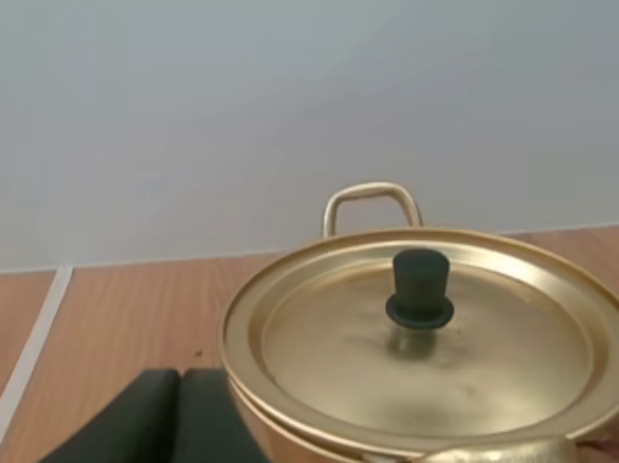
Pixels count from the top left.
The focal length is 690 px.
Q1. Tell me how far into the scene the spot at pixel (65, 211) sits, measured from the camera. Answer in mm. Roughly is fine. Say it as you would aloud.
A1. Four hundred seventy-nine millimetres.

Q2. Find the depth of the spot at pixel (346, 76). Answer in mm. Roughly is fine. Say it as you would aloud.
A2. Four hundred fifty-two millimetres.

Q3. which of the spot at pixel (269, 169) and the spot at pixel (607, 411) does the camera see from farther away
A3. The spot at pixel (269, 169).

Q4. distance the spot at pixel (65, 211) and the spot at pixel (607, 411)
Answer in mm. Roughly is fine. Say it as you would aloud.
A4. Three hundred seventy-six millimetres.

